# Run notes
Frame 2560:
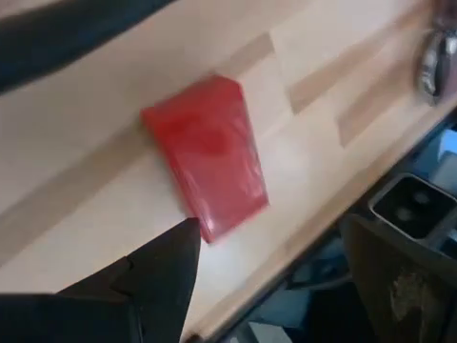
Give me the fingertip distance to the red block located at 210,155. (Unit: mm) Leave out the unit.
36
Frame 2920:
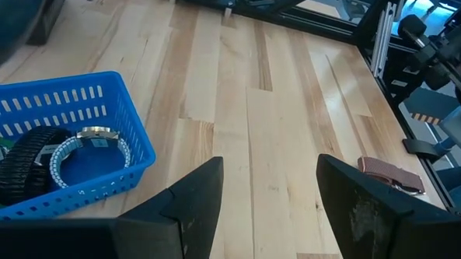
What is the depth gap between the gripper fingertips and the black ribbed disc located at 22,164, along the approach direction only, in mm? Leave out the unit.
67
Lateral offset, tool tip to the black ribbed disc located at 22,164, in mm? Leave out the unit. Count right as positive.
-181
